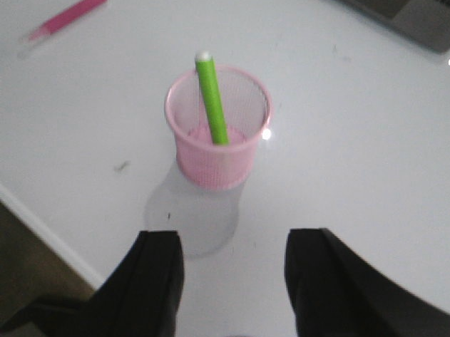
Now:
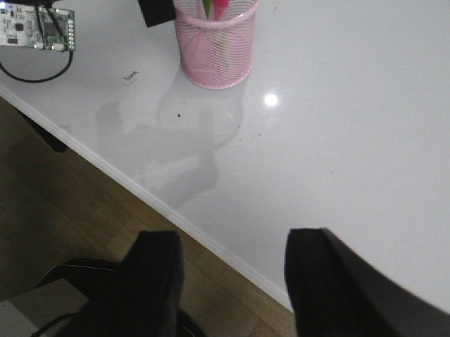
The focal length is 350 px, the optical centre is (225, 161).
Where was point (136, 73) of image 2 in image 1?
[128, 164]
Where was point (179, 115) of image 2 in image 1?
[169, 215]
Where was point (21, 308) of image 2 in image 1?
out of view
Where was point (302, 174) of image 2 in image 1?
hidden
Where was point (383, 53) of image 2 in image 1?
[386, 164]
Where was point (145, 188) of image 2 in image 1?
hidden
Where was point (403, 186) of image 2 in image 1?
hidden
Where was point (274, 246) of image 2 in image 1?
out of view
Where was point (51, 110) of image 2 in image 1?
[32, 198]
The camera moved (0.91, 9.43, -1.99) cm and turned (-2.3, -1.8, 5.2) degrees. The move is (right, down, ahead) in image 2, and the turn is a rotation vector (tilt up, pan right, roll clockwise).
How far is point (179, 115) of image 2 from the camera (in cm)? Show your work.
Match in image 1: (169, 215)
Lens distortion: small
Without the rotation = (169, 215) rotated by (2.3, 1.8, -5.2) degrees = (185, 205)
Shift in y = 205 - 115 = 90 px
Pixels from centre = 205 - 161 = 44 px
Depth = (focal length * move down - pixels from centre * move ahead) / shift = (350 * 9.43 - 44 * (-1.99)) / 90 = (3300.5 - (-87.56)) / 90 = 3388.06 / 90 = 37.6 cm
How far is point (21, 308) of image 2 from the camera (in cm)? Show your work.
Match in image 1: out of view, so can't triangulate
Depth by eye: about 67.1 cm
